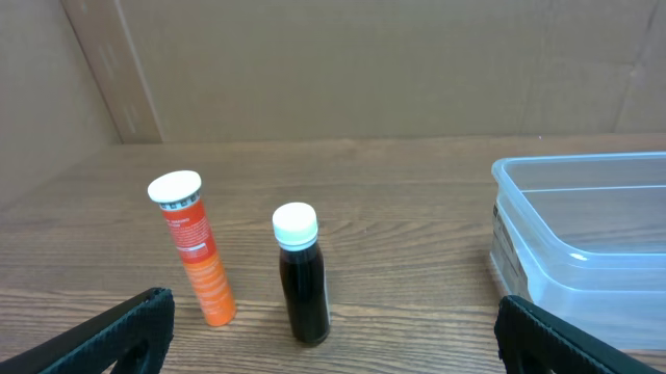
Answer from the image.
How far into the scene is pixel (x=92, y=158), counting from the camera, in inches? That's 24.8 in.
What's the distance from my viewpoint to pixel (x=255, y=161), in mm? About 565 mm from the camera.
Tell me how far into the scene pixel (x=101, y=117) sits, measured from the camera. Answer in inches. That's 25.8 in.
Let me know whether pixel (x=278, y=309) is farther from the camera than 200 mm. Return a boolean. true
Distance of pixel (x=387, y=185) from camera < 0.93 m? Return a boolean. true
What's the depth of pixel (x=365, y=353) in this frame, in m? Around 0.257 m.
